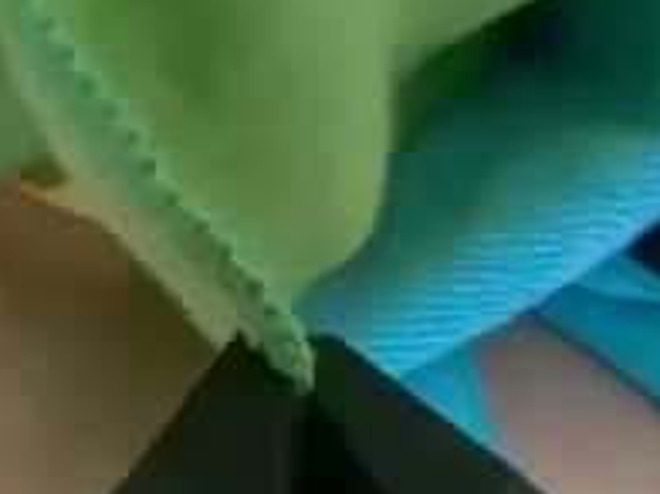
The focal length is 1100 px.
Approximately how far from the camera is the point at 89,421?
20.1 centimetres

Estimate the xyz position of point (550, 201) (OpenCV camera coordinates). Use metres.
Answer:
(0.035, -0.008, 0.185)

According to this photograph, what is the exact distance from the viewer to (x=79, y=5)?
9.1 centimetres

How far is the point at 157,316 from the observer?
0.224 metres

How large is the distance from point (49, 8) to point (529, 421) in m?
0.159

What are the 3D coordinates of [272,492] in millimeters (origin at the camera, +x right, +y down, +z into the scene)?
(-4, 17, 77)

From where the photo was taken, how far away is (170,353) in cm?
21.8

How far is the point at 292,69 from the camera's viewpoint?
10.6cm

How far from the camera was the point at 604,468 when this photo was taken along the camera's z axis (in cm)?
21.9

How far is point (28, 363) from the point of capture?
20.8 cm

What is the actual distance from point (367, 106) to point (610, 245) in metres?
0.085

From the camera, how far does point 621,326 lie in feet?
0.776

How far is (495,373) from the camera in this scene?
23.3 cm

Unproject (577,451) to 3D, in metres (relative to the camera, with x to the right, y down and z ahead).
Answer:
(0.046, 0.039, 0.221)
